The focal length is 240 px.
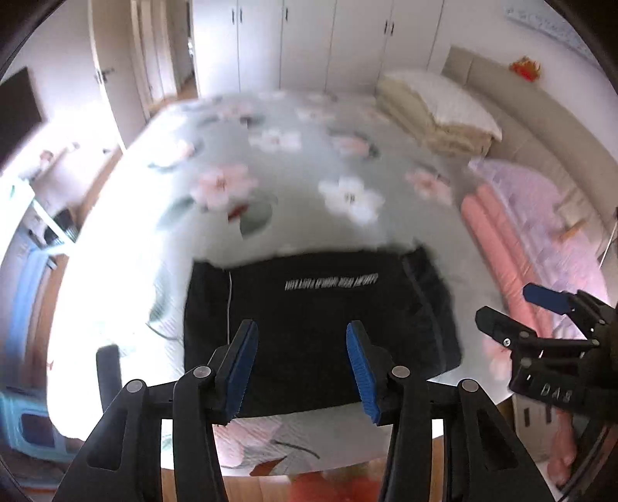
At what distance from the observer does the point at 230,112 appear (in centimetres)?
100.3

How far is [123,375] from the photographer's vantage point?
0.359m

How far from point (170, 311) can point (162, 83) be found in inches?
177.56

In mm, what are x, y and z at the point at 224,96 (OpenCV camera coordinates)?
(-494, -1031, 1162)

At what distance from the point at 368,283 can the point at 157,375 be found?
0.491 meters

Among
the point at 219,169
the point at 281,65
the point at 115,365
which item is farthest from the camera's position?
the point at 281,65

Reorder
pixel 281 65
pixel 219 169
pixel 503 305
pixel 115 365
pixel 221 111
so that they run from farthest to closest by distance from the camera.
1. pixel 281 65
2. pixel 221 111
3. pixel 219 169
4. pixel 503 305
5. pixel 115 365

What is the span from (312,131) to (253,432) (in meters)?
1.046

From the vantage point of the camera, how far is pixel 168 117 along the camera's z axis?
1.001 meters

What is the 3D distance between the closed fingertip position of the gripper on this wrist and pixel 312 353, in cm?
32.3

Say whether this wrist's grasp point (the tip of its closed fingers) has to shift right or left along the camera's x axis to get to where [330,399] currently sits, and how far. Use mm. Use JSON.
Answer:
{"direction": "right", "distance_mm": 47}

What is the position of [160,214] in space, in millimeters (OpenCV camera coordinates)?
(-417, -139, 598)

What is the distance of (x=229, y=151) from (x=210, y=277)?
21.47 inches

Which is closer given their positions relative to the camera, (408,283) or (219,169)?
(408,283)

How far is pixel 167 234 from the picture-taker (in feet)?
1.845

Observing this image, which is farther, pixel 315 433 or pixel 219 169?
pixel 219 169

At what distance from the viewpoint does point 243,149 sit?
797mm

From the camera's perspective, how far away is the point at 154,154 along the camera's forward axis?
0.778m

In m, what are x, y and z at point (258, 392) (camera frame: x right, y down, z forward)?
(-0.081, 0.231, 0.374)

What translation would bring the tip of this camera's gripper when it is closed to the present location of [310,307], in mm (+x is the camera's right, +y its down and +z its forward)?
(14, 56, 344)

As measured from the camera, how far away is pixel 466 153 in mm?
969

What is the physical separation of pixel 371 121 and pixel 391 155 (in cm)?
35.7

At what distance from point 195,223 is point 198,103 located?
105.3cm

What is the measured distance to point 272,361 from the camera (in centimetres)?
41.0

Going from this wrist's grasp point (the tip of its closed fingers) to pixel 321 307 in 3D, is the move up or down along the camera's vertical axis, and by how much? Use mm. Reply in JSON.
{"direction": "down", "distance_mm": 55}

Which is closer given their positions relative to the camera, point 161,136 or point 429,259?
point 429,259

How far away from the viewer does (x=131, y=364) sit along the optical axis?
0.376 metres
